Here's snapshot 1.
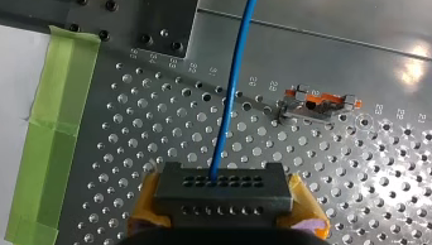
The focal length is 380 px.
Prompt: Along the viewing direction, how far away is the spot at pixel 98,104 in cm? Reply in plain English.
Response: The depth of the spot at pixel 98,104 is 37.5 cm.

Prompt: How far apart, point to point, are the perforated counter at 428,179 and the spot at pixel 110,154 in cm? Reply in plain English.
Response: The 3D distance between the perforated counter at 428,179 and the spot at pixel 110,154 comes to 30.2 cm.

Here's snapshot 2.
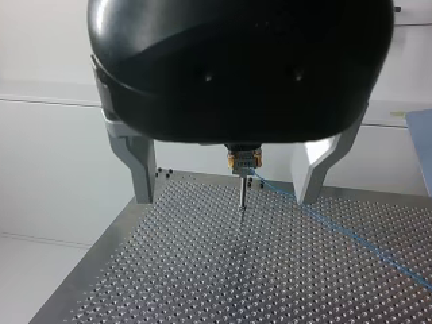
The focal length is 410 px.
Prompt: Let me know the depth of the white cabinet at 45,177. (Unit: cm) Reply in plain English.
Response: Seen from the camera, the white cabinet at 45,177 lies at a depth of 176.8 cm.

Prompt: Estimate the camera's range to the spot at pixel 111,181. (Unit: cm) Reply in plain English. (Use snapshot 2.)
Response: The depth of the spot at pixel 111,181 is 171.4 cm.

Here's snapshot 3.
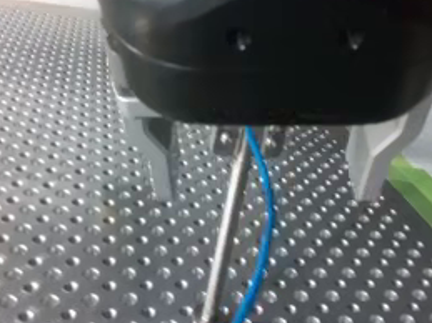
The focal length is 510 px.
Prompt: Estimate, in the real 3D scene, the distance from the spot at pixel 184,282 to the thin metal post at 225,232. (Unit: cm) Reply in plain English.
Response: The straight-line distance between the spot at pixel 184,282 and the thin metal post at 225,232 is 7.3 cm.

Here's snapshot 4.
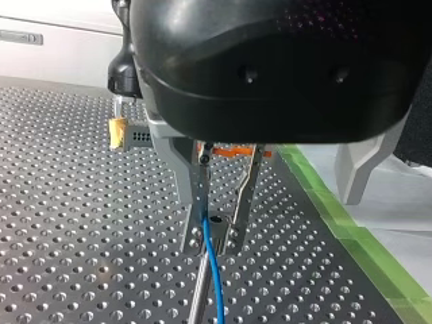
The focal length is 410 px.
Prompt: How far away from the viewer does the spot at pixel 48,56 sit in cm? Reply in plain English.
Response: Seen from the camera, the spot at pixel 48,56 lies at a depth of 115.0 cm.

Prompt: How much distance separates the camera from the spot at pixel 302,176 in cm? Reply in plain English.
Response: The camera is separated from the spot at pixel 302,176 by 58.3 cm.

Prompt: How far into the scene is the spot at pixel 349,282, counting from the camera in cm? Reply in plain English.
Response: Looking through the camera, the spot at pixel 349,282 is about 37.8 cm away.

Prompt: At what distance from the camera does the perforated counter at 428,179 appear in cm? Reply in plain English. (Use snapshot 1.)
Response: Along the camera's viewing axis, the perforated counter at 428,179 is 35.3 cm out.

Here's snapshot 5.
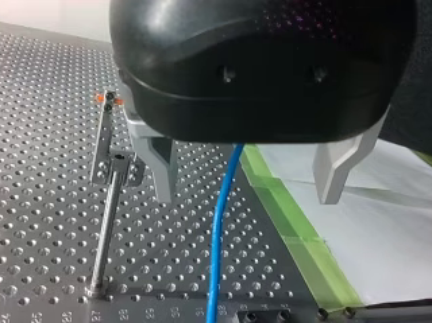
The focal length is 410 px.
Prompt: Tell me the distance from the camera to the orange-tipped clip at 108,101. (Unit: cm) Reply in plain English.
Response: From the viewpoint of this photo, the orange-tipped clip at 108,101 is 23.3 cm away.

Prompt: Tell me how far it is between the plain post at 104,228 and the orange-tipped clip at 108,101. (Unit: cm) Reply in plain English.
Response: Between the plain post at 104,228 and the orange-tipped clip at 108,101, the distance is 9.7 cm.

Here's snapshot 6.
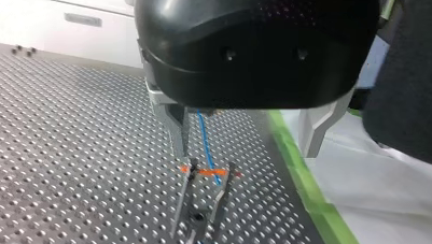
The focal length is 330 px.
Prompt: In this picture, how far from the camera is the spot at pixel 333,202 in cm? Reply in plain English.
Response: The spot at pixel 333,202 appears at a camera distance of 48.9 cm.

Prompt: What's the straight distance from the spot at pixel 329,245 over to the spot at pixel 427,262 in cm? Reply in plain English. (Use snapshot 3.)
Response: The actual distance between the spot at pixel 329,245 and the spot at pixel 427,262 is close to 7.0 cm.

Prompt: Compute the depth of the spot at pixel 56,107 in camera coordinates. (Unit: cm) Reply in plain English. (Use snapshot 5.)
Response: Along the camera's viewing axis, the spot at pixel 56,107 is 55.3 cm out.

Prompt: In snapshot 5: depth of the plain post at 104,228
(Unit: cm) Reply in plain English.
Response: Relative to the camera, the plain post at 104,228 sits at a depth of 28.4 cm.

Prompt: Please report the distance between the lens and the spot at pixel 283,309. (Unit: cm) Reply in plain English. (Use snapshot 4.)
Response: Relative to the camera, the spot at pixel 283,309 sits at a depth of 32.9 cm.

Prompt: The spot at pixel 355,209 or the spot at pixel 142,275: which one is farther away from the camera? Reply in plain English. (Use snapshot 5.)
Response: Of the spot at pixel 355,209 and the spot at pixel 142,275, the camera is farther from the spot at pixel 355,209.

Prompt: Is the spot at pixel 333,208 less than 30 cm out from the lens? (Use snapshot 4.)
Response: No

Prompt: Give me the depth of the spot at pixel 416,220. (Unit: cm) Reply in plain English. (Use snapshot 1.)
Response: The distance from the camera to the spot at pixel 416,220 is 35.2 cm.

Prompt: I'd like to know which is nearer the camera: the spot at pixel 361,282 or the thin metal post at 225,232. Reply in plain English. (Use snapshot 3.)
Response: From the camera's viewpoint, the closer of the spot at pixel 361,282 and the thin metal post at 225,232 is the thin metal post at 225,232.

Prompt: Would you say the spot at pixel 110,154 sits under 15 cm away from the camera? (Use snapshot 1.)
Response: No

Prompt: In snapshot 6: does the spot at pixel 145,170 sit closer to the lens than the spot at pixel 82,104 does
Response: Yes

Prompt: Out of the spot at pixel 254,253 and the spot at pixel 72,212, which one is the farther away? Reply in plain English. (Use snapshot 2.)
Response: From the camera's viewpoint, the farther of the spot at pixel 254,253 and the spot at pixel 72,212 is the spot at pixel 72,212.

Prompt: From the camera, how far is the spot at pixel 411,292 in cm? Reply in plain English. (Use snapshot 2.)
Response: Along the camera's viewing axis, the spot at pixel 411,292 is 66.9 cm out.

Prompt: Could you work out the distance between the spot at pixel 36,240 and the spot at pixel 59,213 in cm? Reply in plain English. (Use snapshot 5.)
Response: The spot at pixel 59,213 lies at a distance from the spot at pixel 36,240 of about 4.3 cm.

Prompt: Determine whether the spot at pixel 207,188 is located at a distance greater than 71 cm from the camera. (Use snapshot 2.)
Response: Yes

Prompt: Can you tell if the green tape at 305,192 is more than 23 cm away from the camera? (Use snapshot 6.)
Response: Yes

